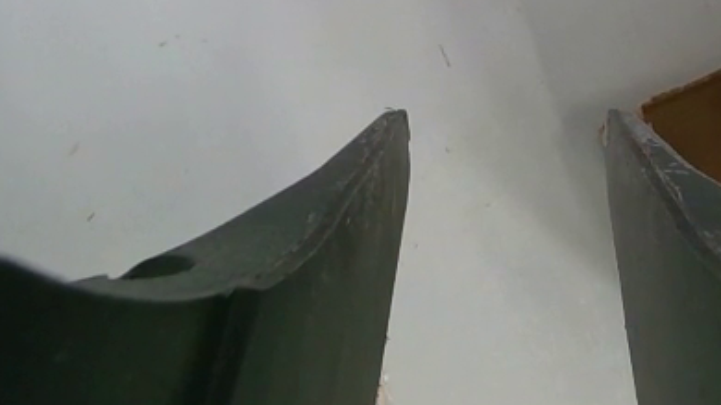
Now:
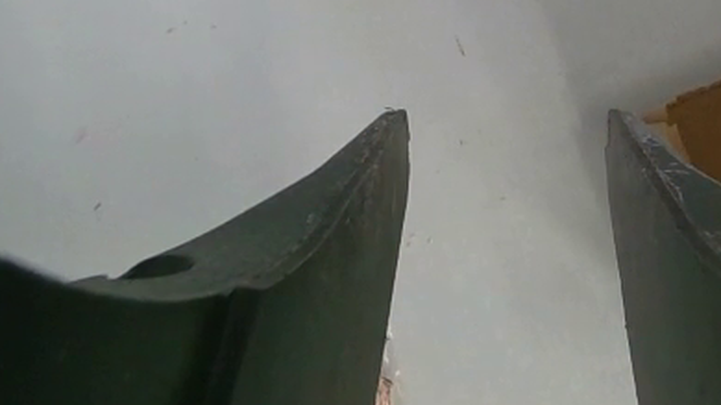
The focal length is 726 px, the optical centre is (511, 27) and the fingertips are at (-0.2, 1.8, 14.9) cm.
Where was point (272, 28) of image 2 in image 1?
[261, 40]
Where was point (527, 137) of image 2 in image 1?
[511, 144]
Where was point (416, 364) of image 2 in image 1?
[406, 369]
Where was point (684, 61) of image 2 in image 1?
[662, 66]
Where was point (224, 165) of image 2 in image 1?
[215, 174]
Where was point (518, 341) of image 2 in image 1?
[506, 344]
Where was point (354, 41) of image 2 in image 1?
[340, 52]
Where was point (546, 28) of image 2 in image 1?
[528, 38]
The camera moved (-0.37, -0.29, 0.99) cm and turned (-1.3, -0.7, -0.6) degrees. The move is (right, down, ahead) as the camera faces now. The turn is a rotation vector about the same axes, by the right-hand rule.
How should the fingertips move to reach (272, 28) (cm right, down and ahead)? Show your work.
Match in image 1: (261, 40)
Lens distortion: small
With the camera's turn undone = (261, 40) rotated by (1.3, 0.7, 0.6) degrees = (271, 21)
Parallax in y = 21 - 28 = -7 px, too small to triangulate
Depth by eye ≈ 29.6 cm
Right of the camera = (x - centre x) × depth / focal length = (272 - 511) × 29.6 / 726 = -9.7 cm
Down from the camera = (y - centre y) × depth / focal length = (28 - 27) × 29.6 / 726 = 0.0 cm
From the fingertips = (right, down, depth) - fingertips = (-9.7, 0.0, 29.6) - (-0.2, 1.8, 14.9) = (-9.5, -1.8, 14.7) cm
Would closing now pinch that exact spot? no
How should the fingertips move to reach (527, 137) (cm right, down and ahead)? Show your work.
Match in image 1: (511, 144)
Lens distortion: small
With the camera's turn undone = (511, 144) rotated by (1.3, 0.7, 0.6) degrees = (519, 127)
Parallax in y = 127 - 137 = -10 px
Pixels from centre = 127 - 27 = 100 px
Depth = (focal length × move down - pixels from centre × move ahead) / parallax = (726 × (-0.29) - 100 × 0.99) / (-10) = (-210.54 - 99) / (-10) = -309.54 / (-10) = 31.0 cm
Right of the camera = (x - centre x) × depth / focal length = (527 - 511) × 31.0 / 726 = 0.7 cm
Down from the camera = (y - centre y) × depth / focal length = (137 - 27) × 31.0 / 726 = 4.7 cm
From the fingertips = (right, down, depth) - fingertips = (0.7, 4.7, 31.0) - (-0.2, 1.8, 14.9) = (0.9, 2.9, 16.1) cm
Would closing now pinch that exact spot? no
